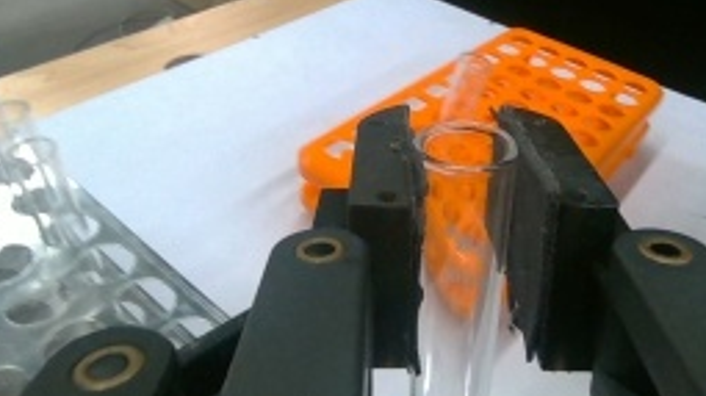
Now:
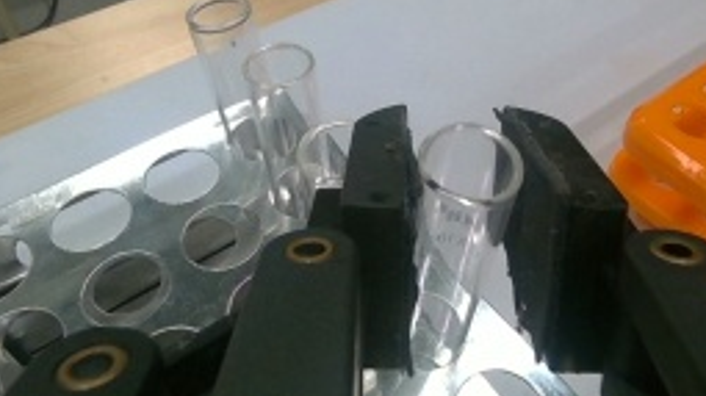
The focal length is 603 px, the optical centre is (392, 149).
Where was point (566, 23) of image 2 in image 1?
[295, 99]
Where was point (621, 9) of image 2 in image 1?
[339, 87]
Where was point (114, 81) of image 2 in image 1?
out of view
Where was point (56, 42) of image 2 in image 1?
out of view
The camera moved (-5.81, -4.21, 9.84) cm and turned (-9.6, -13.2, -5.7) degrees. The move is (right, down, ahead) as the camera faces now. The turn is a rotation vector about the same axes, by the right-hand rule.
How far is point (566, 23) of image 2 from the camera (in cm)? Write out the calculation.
In image 1: (295, 99)
Lens distortion: small
Without the rotation = (295, 99) rotated by (9.6, 13.2, 5.7) degrees = (445, -7)
Disparity in x = 445 - 566 = -121 px
Pixels from centre = 445 - 392 = 53 px
Depth = (focal length × move right - pixels from centre × move ahead) / disparity = (603 × (-5.81) - 53 × 9.84) / (-121) = (-3503.43 - 521.52) / (-121) = -4024.95 / (-121) = 33.3 cm
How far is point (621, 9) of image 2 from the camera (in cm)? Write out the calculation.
In image 1: (339, 87)
Lens distortion: small
Without the rotation = (339, 87) rotated by (9.6, 13.2, 5.7) degrees = (491, -17)
Disparity in x = 491 - 621 = -130 px
Pixels from centre = 491 - 392 = 99 px
Depth = (focal length × move right - pixels from centre × move ahead) / disparity = (603 × (-5.81) - 99 × 9.84) / (-130) = (-3503.43 - 974.16) / (-130) = -4477.59 / (-130) = 34.4 cm
